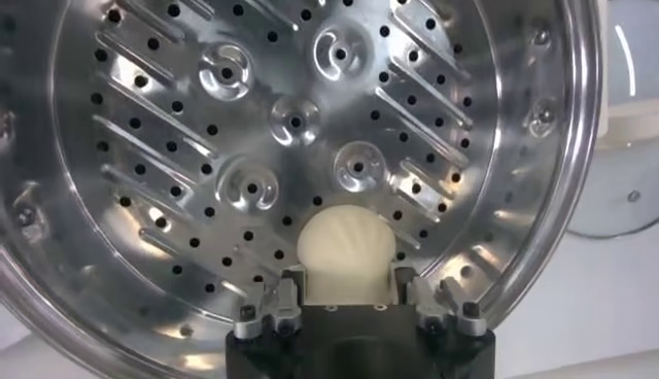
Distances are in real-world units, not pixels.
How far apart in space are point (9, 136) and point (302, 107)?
152mm

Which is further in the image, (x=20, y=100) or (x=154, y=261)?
(x=154, y=261)

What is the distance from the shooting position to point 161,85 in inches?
8.00

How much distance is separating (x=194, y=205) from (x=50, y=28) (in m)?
0.122

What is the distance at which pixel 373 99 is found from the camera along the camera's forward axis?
0.219 m

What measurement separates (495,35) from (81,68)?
0.814 feet

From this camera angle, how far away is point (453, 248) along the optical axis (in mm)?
236

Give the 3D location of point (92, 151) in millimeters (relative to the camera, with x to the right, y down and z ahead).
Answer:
(-147, -27, 205)

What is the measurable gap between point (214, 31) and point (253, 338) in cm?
17.2

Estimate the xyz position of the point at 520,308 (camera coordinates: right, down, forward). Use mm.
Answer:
(246, 147, 440)

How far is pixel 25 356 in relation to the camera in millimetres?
359

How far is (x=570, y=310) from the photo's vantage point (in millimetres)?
452

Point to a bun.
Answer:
[345, 249]

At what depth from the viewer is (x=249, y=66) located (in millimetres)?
206

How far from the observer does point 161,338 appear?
19.6 centimetres

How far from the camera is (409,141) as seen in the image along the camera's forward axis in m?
0.227

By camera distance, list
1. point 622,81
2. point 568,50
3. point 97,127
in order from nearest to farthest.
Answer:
point 568,50, point 97,127, point 622,81

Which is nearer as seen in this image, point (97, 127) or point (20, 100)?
point (20, 100)
